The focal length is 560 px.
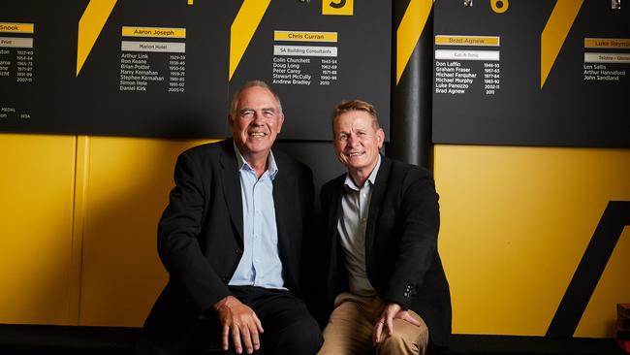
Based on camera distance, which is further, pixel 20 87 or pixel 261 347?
pixel 20 87

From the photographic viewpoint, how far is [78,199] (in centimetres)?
286

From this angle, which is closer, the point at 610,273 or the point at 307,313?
the point at 307,313

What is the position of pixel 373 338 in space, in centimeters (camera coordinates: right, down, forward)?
(21, 57, 199)

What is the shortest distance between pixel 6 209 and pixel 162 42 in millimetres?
1166

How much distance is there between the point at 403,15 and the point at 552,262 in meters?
1.44

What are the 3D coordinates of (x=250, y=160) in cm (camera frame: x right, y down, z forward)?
(-28, -7, 246)

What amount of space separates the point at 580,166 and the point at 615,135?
0.23 m

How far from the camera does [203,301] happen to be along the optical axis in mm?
2051

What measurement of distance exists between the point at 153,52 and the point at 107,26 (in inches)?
10.8

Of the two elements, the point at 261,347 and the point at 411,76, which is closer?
the point at 261,347

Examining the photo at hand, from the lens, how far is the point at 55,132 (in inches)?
112

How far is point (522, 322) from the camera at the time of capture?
2.79 m

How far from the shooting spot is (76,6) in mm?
2855

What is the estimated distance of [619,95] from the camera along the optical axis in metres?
2.78

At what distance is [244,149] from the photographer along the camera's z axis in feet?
8.01

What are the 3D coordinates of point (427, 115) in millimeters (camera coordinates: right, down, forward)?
(569, -310, 2830)

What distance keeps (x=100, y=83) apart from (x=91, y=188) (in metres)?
0.53

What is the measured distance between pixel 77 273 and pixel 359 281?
150 centimetres

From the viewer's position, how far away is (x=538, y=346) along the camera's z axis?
254cm

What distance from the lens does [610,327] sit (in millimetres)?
2764
